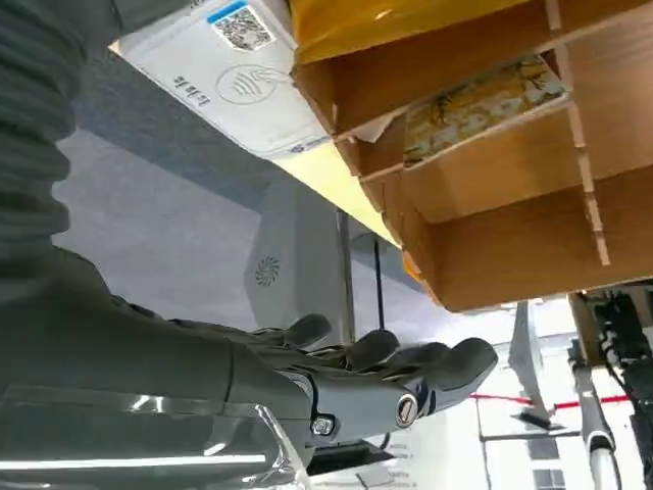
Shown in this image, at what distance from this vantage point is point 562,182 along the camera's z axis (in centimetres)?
24.9

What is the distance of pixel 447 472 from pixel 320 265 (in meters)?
4.608

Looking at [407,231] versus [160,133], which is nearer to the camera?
[407,231]

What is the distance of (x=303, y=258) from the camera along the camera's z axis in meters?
1.243

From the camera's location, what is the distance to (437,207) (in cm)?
28.1

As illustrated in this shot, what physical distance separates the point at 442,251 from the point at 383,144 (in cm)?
9.9

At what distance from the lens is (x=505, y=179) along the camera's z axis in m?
0.255

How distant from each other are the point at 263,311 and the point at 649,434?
4.718 feet

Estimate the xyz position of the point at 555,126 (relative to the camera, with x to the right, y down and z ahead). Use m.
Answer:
(0.120, -0.063, 0.222)

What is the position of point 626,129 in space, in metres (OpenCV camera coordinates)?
(0.158, -0.061, 0.218)

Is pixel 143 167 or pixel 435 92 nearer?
pixel 435 92

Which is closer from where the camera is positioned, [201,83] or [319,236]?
[201,83]

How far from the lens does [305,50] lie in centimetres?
18.7

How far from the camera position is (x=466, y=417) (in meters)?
5.171

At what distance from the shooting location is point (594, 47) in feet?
0.627

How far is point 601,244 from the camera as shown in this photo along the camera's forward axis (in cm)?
21.0

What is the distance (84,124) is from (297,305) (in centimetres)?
90.9

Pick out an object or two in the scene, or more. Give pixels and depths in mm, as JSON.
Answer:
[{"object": "yellow patterned card", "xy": [482, 97], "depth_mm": 152}, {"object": "box", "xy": [236, 87], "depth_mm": 246}]
